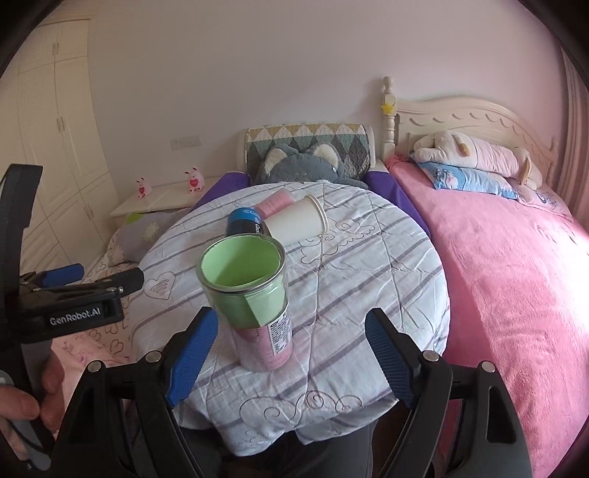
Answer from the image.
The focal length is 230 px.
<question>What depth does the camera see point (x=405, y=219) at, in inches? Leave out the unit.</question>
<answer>16.7</answer>
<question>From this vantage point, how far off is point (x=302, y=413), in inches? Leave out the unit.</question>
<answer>7.3</answer>
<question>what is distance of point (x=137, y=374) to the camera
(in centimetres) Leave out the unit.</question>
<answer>6.0</answer>
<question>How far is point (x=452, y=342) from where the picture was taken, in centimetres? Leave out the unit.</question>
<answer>45.0</answer>
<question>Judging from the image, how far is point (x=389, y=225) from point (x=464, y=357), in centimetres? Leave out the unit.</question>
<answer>38.4</answer>
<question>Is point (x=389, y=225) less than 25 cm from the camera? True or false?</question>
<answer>False.</answer>
